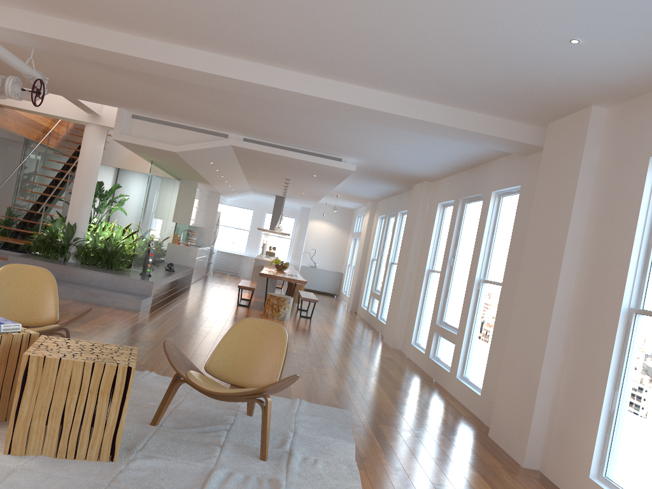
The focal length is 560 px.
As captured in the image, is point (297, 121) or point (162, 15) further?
point (297, 121)

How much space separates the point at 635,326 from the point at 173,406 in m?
3.17

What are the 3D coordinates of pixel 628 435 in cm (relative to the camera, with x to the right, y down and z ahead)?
(187, 118, 350)

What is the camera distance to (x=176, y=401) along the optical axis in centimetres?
419

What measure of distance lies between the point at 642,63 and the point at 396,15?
1.51m

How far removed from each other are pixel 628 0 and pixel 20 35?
15.1ft

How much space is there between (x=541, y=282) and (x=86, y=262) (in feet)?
23.0

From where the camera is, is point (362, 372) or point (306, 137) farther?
point (306, 137)

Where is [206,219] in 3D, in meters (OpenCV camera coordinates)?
(-3.21, -0.66, 15.16)

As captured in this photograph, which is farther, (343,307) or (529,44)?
(343,307)

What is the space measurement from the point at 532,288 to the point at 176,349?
2871mm

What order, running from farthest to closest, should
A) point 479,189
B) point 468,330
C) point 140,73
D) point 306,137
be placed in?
point 306,137, point 479,189, point 468,330, point 140,73

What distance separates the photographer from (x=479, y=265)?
20.8 ft

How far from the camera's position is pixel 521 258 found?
5282 mm

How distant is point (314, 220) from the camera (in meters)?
17.5

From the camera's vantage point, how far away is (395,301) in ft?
30.6

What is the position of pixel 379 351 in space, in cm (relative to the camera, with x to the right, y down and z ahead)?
(79, 159, 837)

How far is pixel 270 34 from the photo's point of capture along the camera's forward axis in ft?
13.5

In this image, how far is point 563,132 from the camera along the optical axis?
467 cm

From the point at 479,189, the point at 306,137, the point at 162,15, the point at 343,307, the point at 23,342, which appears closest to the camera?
the point at 23,342

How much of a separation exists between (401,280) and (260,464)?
6.12 m

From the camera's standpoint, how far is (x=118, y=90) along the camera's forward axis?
21.8 ft

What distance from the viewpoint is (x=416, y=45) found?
381 centimetres
